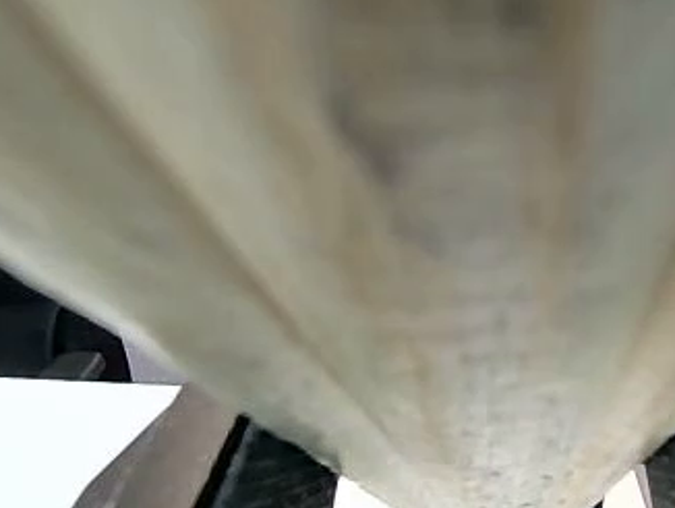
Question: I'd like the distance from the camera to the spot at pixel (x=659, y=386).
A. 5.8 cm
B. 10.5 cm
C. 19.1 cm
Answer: A

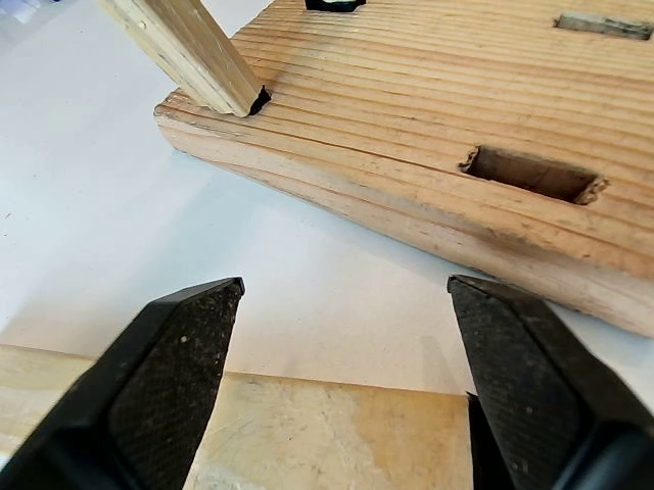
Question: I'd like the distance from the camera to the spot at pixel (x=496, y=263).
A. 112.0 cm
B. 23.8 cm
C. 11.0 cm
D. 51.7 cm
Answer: C

